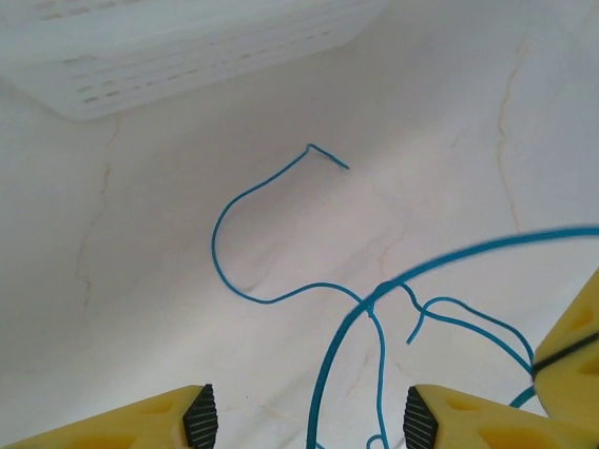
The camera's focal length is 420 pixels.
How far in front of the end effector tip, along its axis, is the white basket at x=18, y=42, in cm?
~7.5 cm.
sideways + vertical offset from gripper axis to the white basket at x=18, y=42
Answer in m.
Left 0.092 m, then up 0.076 m.
